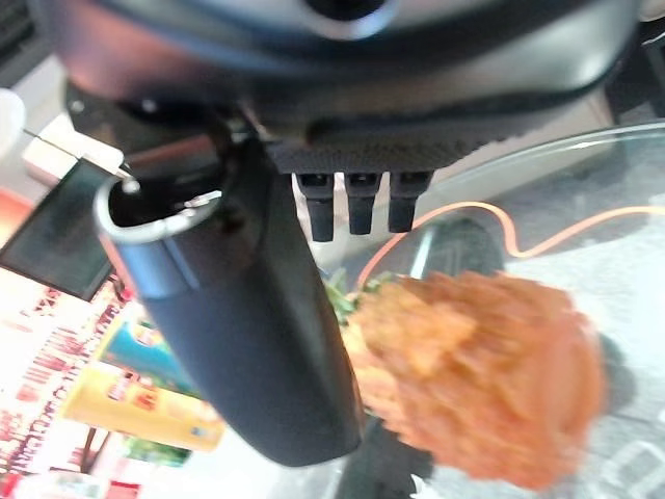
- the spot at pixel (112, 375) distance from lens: 0.39 m
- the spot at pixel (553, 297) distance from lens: 0.14 m
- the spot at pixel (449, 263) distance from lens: 0.30 m
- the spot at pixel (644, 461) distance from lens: 0.14 m
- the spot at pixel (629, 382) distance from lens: 0.16 m
